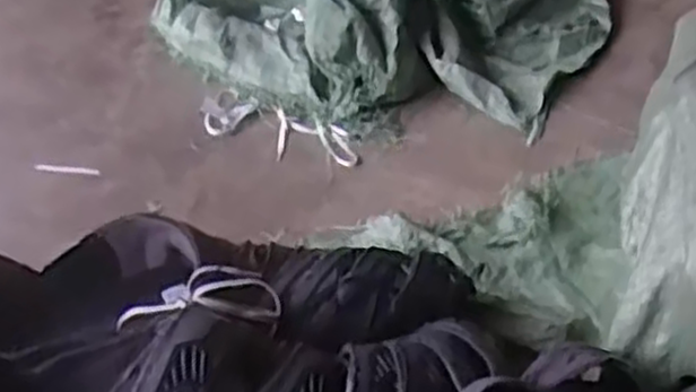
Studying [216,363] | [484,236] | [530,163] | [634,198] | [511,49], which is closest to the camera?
[216,363]

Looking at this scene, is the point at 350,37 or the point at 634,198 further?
the point at 350,37

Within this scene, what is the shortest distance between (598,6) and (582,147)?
40.9 centimetres

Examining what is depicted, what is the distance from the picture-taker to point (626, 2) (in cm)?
162.0

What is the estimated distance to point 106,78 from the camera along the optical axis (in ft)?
5.260

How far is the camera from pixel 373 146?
1.339 meters

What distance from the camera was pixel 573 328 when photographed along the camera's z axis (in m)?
0.971

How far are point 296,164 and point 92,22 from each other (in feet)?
2.261

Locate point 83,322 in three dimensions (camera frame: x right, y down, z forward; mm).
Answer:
(-289, 139, 957)

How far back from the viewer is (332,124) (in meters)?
1.366

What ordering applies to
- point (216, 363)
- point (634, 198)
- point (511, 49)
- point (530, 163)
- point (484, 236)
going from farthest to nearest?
1. point (511, 49)
2. point (530, 163)
3. point (484, 236)
4. point (634, 198)
5. point (216, 363)

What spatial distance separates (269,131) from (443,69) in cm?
29.8

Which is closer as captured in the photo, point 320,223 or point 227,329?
point 227,329

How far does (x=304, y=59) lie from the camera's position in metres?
1.436

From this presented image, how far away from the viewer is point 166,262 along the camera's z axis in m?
0.975

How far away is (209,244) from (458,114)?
581 millimetres

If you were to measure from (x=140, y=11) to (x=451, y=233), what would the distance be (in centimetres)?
91.6

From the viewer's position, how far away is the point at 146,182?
1.331 m

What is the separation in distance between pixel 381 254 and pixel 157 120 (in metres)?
0.676

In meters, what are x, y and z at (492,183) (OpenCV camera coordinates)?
(0.212, -0.018, 1.249)

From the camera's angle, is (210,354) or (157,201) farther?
(157,201)

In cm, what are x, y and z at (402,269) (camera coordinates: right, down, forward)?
(5.8, 7.8, 90.7)

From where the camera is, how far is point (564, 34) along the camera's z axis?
1.490m
